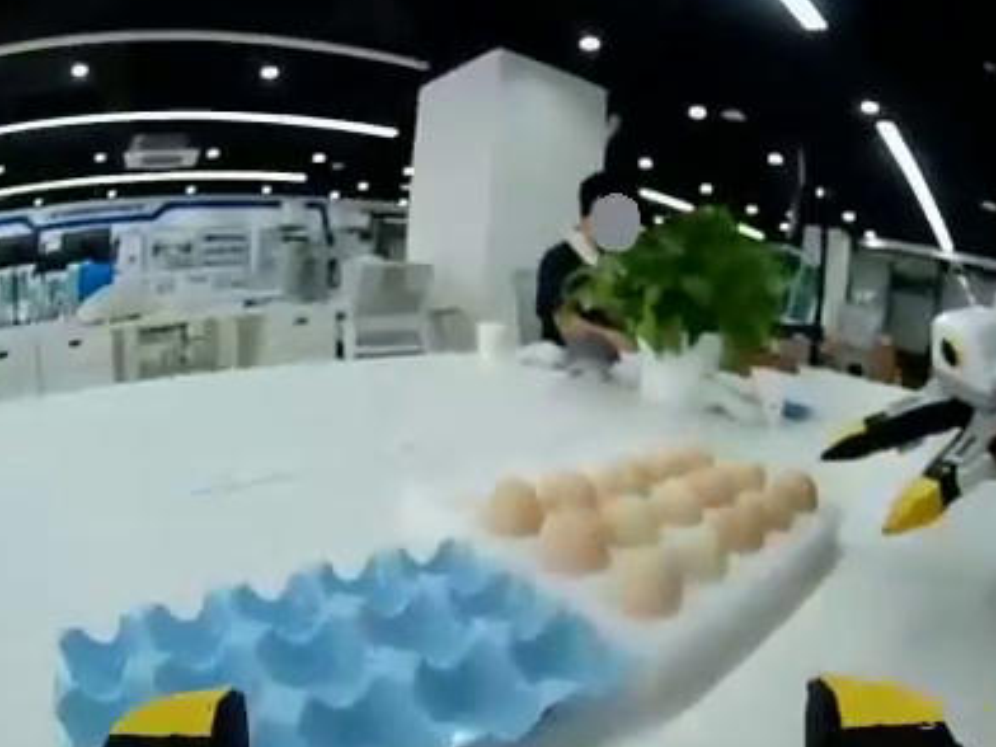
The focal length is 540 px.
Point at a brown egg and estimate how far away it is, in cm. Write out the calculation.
Location: (572, 542)
Opposite edges: (539, 539), (608, 539)
Apparent span = 608 - 539 = 69 px
Physical span ≈ 4.0 cm
Distance = focal length × physical span / apparent span = 540 × 4.0 / 69 = 31.3 cm
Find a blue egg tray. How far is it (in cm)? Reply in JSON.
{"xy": [379, 674], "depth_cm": 19.2}
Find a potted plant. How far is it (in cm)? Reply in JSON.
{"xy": [694, 288], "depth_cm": 75.3}
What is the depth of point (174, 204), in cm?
468.7
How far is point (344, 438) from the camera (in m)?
0.599
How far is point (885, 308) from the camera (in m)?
4.999
